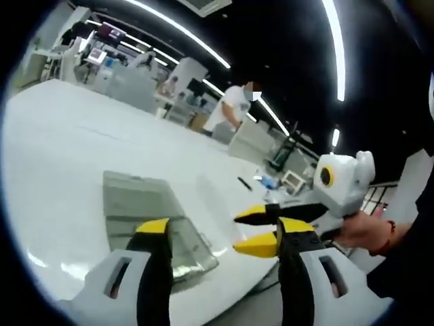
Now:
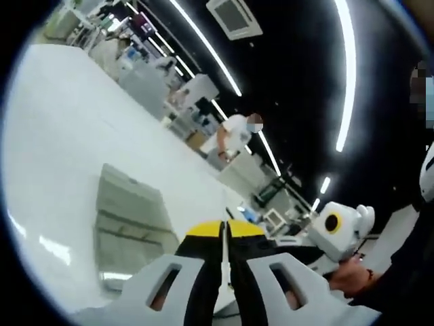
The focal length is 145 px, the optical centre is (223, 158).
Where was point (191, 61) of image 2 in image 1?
[170, 49]
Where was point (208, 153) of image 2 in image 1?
[212, 130]
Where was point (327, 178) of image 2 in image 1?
[336, 130]
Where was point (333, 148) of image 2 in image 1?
[334, 98]
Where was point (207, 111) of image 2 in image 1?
[201, 91]
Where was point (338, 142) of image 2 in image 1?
[338, 92]
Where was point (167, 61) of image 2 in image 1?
[146, 56]
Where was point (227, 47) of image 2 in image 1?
[201, 25]
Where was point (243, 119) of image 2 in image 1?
[240, 90]
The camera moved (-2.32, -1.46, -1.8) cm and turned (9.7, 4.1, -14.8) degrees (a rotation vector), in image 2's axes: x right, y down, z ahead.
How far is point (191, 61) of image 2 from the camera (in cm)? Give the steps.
Match in image 1: (170, 49)
Lens distortion: too large to triangulate
Estimated depth ≈ 434.7 cm
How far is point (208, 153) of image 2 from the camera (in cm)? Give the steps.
Match in image 1: (212, 130)
Lens distortion: small
Without the rotation = (212, 130) rotated by (-9.7, -4.1, 14.8) degrees = (206, 151)
Disparity in x = 206 - 208 = -2 px, too small to triangulate
Estimated depth ≈ 167.2 cm
